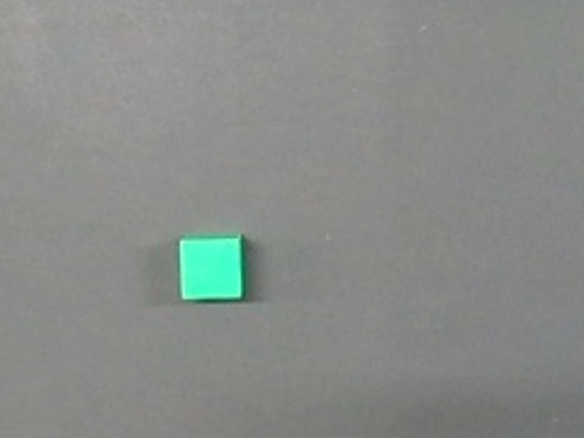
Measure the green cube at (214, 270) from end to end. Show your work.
Actual size ≈ 4.2 cm
Edges: (214, 234), (214, 302)
Apparent size = 302 - 234 = 68 px
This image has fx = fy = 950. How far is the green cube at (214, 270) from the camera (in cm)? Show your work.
Depth = focal length × actual size / apparent size = 950 × 4.2 / 68 = 58.7 cm
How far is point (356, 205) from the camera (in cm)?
58.0
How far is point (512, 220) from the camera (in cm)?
58.0
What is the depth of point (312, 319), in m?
0.59
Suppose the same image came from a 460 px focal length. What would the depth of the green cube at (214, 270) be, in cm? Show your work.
Depth = focal length × actual size / apparent size = 460 × 4.2 / 68 = 28.4 cm
